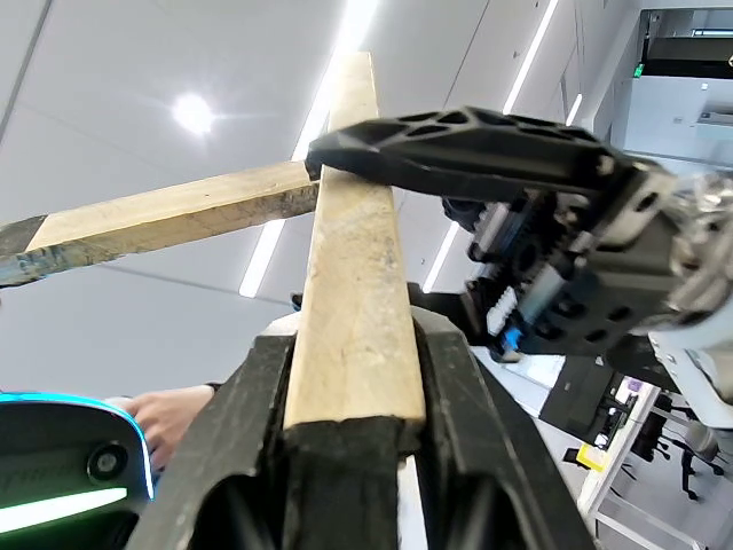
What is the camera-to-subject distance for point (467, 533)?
71 mm

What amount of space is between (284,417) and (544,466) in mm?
53

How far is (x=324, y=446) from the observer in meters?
0.07

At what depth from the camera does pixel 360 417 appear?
0.07 meters

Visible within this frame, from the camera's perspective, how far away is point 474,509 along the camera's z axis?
0.07 metres

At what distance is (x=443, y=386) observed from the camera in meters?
0.07

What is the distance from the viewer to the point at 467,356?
0.225 feet

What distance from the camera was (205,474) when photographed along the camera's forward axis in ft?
0.24

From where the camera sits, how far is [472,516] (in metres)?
0.07

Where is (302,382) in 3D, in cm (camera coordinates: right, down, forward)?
(-1.2, 1.7, 7.0)

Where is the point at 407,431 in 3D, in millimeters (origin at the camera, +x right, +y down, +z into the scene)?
(9, 28, 72)

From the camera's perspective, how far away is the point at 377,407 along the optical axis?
71 millimetres

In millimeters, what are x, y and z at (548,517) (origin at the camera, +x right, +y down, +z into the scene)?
(35, 41, 66)
